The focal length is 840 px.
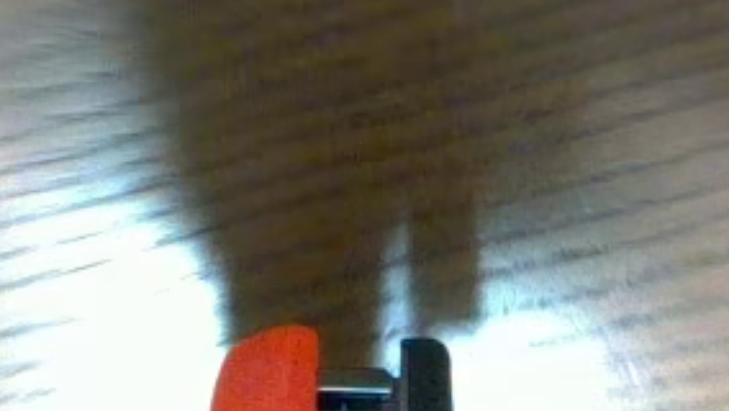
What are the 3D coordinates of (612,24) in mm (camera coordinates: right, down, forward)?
(28, -20, 94)

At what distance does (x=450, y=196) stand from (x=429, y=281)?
0.47 inches

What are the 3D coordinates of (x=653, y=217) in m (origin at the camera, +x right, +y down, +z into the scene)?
(0.035, 0.001, 0.103)

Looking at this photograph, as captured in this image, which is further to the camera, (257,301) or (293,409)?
(257,301)

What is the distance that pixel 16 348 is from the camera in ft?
0.366

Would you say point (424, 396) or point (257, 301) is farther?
point (257, 301)

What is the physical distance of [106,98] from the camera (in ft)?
0.321

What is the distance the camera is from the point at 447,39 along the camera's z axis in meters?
0.095

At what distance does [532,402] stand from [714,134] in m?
0.042

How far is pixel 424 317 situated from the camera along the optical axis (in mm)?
109

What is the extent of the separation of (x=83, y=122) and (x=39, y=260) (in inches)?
0.80

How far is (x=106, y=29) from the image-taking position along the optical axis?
0.311ft

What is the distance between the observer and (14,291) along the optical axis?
108 millimetres

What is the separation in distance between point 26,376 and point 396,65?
0.066 m

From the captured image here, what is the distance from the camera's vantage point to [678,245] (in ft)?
0.343

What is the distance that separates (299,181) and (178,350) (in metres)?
0.030

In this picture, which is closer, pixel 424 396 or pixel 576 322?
pixel 424 396

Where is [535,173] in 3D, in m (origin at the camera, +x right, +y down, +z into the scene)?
(0.020, -0.004, 0.101)

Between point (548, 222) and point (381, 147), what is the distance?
0.075ft

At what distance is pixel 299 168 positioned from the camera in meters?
0.101

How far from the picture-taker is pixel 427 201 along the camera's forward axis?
10.3 cm
